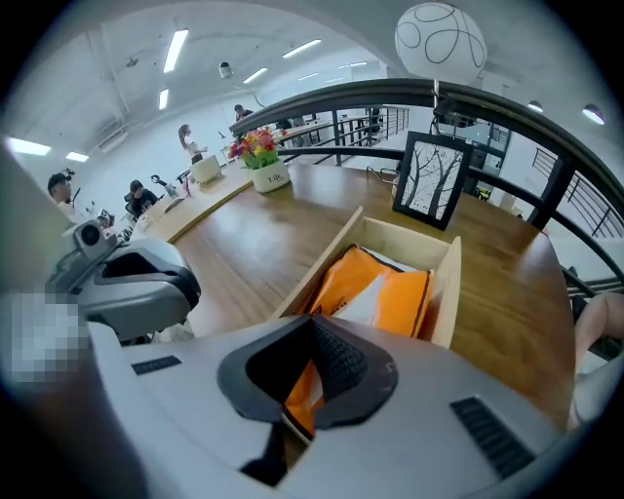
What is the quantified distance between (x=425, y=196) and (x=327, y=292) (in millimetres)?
248

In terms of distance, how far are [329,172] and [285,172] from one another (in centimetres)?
14.6

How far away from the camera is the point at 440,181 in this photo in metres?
0.189

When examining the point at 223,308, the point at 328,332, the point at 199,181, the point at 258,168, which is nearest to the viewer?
the point at 328,332

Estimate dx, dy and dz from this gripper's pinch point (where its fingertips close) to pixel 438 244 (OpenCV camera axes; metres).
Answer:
(0.142, -0.054, 0.024)

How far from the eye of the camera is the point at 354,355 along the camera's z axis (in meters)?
0.064

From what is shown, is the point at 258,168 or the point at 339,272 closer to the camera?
the point at 339,272

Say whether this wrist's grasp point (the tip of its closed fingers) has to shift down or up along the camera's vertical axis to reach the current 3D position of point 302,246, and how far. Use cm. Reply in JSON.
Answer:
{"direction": "up", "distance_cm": 5.1}

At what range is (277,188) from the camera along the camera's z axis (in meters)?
0.452

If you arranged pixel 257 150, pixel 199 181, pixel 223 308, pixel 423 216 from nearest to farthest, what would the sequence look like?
pixel 223 308 < pixel 423 216 < pixel 257 150 < pixel 199 181

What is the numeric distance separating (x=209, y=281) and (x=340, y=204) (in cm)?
32.0

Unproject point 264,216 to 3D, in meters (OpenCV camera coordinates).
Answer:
(-0.118, -0.070, 0.351)

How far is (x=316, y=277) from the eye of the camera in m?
0.124

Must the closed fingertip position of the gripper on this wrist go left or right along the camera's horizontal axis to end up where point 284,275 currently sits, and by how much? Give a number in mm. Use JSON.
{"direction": "left", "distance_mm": 37}

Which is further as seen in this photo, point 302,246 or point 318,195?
point 318,195

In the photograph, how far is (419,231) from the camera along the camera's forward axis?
228 millimetres

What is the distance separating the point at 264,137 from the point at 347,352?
453 millimetres

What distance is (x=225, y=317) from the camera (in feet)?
0.627

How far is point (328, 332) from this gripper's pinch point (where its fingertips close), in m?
0.028

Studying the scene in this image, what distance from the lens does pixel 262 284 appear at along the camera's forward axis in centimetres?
22.1

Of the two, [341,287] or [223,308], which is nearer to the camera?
[341,287]

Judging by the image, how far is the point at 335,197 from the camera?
1.153 ft

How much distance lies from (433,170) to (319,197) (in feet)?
0.837

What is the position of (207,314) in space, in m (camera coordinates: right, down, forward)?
(-0.172, 0.113, 0.198)

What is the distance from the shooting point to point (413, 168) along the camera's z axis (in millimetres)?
212

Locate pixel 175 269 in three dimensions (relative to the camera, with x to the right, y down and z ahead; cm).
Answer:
(-7.3, 1.3, 6.2)

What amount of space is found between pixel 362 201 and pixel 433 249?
21.3 cm
